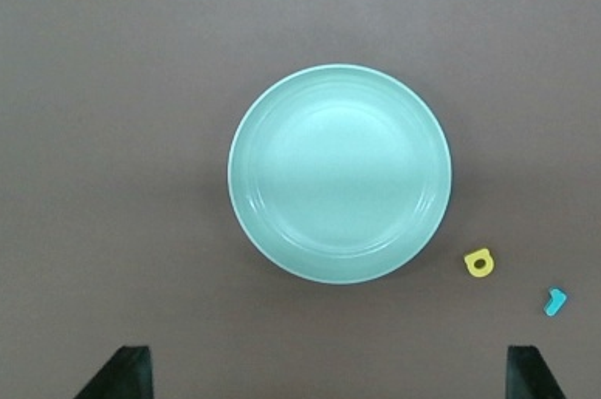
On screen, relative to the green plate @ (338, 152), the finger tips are lower.
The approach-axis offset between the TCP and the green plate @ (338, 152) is 39.0 centimeters.
